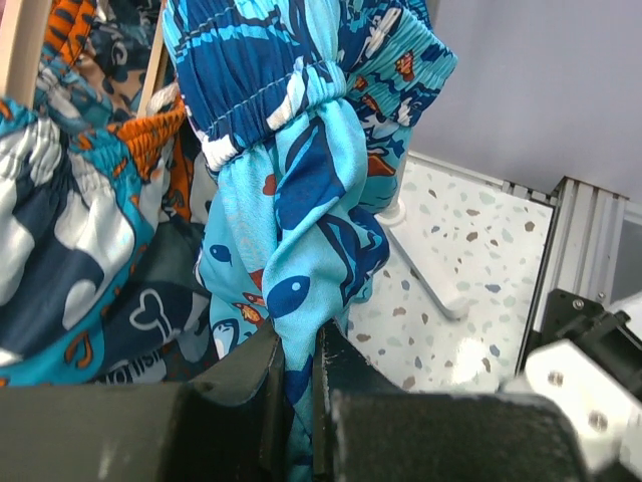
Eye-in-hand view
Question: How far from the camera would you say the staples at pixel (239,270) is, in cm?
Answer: I don't see any staples in this image.

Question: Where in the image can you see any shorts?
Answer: (301,231)

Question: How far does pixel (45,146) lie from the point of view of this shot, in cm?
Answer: approximately 16.0 centimeters

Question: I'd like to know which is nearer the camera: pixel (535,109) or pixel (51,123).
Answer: pixel (51,123)

